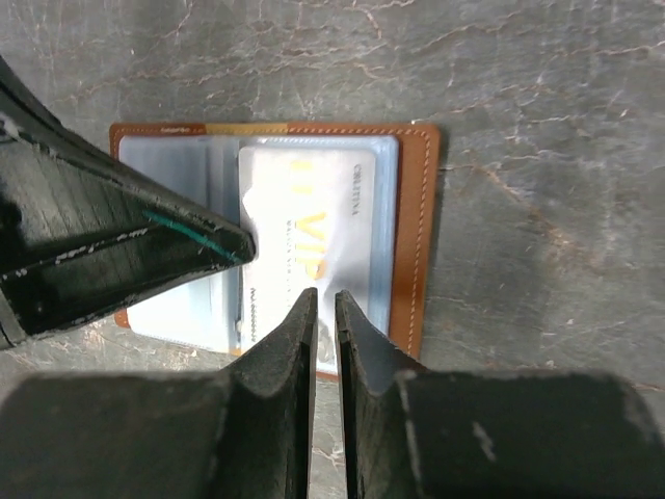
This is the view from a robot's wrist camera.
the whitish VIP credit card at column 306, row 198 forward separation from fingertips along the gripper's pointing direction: 32 mm
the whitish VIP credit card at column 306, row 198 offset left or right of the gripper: 7 mm left
